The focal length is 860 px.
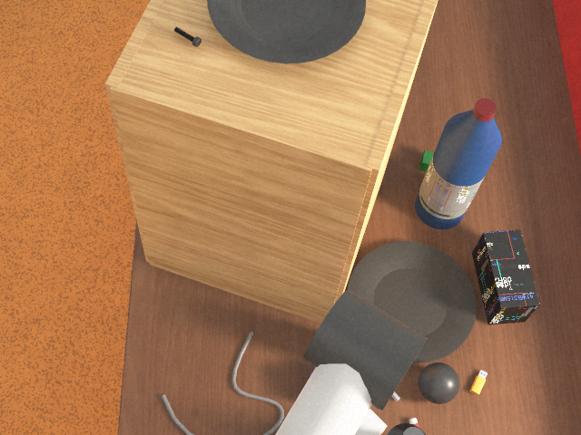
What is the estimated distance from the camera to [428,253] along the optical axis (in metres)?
1.456

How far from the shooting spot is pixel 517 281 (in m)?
1.369

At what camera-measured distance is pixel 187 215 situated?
1.210 meters

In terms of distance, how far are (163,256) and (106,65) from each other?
4.292 feet

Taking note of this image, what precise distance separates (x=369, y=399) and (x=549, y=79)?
102.6cm

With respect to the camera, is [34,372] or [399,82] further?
[34,372]

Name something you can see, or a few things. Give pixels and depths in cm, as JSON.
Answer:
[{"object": "box", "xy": [505, 277], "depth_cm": 137.1}, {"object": "ball", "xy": [438, 382], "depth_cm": 130.5}, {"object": "plug", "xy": [478, 382], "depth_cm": 136.3}]

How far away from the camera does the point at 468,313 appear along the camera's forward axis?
55.56 inches

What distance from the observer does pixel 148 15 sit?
1030mm

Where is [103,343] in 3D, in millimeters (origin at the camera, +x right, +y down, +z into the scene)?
(-473, 320, 2145)

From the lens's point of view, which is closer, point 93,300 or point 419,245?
point 419,245

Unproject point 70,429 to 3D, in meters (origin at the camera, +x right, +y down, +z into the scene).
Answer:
(-0.530, 0.511, 2.045)

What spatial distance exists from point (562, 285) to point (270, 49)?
2.397 ft

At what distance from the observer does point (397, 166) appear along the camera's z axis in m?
1.546

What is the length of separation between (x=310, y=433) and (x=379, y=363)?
9.2cm

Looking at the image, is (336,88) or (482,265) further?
(482,265)

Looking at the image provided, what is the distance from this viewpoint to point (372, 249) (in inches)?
57.80

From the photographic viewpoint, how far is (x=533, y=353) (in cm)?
140.0
